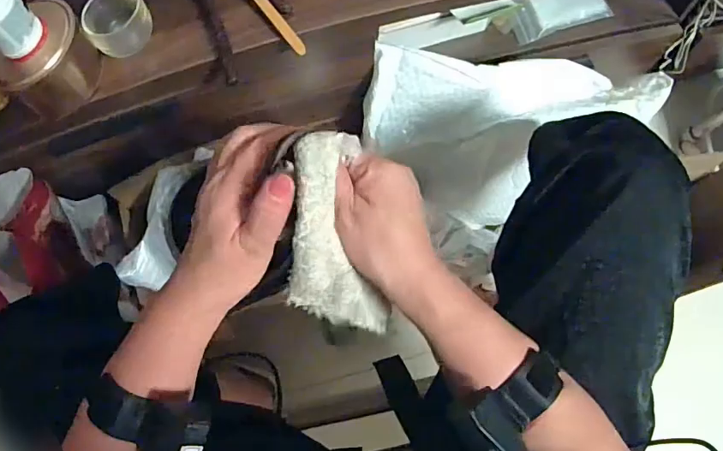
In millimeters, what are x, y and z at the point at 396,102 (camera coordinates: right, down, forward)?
(43, -146, 620)

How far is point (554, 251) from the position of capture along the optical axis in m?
0.428

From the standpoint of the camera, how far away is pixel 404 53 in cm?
57.4

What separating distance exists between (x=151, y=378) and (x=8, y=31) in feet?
1.013

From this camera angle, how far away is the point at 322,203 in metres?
0.330

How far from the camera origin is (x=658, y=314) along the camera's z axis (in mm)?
394

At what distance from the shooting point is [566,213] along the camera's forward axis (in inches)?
16.48

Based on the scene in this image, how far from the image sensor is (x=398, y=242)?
1.113 ft

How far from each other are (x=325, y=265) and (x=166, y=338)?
0.114m

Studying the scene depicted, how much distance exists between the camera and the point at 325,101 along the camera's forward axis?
2.184 feet

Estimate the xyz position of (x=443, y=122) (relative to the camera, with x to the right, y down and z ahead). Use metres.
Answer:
(0.101, -0.123, 0.626)

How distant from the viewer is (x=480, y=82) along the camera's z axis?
0.602m

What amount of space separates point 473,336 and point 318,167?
14.8 centimetres

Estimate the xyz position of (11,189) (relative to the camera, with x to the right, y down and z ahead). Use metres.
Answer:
(-0.414, -0.043, 0.529)

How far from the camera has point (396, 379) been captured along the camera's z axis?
541 mm
